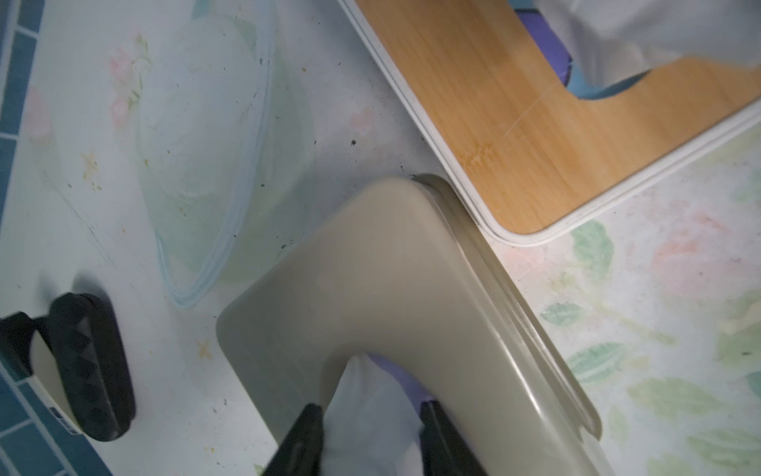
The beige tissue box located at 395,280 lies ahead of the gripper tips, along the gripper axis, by 0.019 m.
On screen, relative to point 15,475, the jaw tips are higher.
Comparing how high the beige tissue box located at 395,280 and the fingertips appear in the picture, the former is higher.
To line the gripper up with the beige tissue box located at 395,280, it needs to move 0.008 m right.
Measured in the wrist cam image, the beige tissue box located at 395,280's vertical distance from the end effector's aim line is 0.037 m up.
